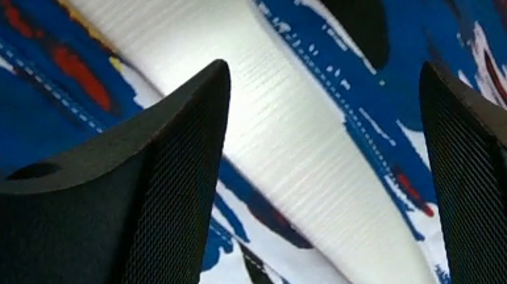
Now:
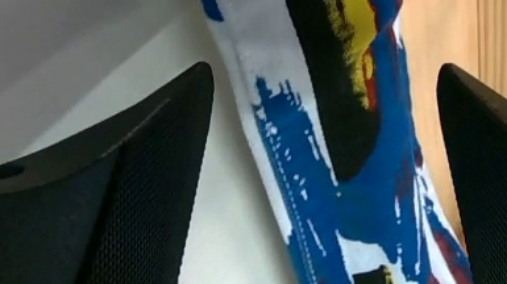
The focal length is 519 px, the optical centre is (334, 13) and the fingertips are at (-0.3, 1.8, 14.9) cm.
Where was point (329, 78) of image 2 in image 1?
out of view
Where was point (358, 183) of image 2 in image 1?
[394, 68]
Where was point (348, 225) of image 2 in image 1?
[407, 116]
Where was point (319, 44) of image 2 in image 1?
out of view
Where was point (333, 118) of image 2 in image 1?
[341, 7]
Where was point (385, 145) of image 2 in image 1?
[397, 25]
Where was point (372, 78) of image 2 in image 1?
out of view
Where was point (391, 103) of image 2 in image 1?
out of view
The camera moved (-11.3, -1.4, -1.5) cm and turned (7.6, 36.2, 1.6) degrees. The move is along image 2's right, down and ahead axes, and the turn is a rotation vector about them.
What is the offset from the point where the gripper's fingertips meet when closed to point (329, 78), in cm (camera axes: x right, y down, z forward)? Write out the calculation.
Match in image 1: out of view, so can't triangulate
Depth ≈ 15.6 cm
Right of the camera = (x - centre x) × depth / focal length = (329 - 334) × 15.6 / 519 = -0.2 cm
Down from the camera = (y - centre y) × depth / focal length = (78 - 13) × 15.6 / 519 = 2.0 cm
Offset = (right, down, depth) - fingertips = (-0.2, 2.0, 15.6) - (-0.3, 1.8, 14.9) = (0.1, 0.2, 0.7) cm
If I closed now, would that point be between the fingertips? yes
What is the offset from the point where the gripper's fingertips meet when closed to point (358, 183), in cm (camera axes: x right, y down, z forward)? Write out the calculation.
Match in image 1: (394, 68)
Lens distortion: small
With the camera's turn undone = (394, 68) rotated by (-7.6, -36.2, -1.6) degrees = (39, 158)
Disparity in x = 39 - 358 = -319 px
Pixels from centre = 39 - 334 = -295 px
Depth = (focal length × move right - pixels from centre × move ahead) / disparity = (519 × (-11.3) - (-295) × (-1.5)) / (-319) = (-5864.7 - 442.5) / (-319) = -6307.2 / (-319) = 19.8 cm
Right of the camera = (x - centre x) × depth / focal length = (358 - 334) × 19.8 / 519 = 0.9 cm
Down from the camera = (y - centre y) × depth / focal length = (183 - 13) × 19.8 / 519 = 6.5 cm
Offset = (right, down, depth) - fingertips = (0.9, 6.5, 19.8) - (-0.3, 1.8, 14.9) = (1.2, 4.7, 4.9) cm
If I closed now, would that point be between the fingertips? no
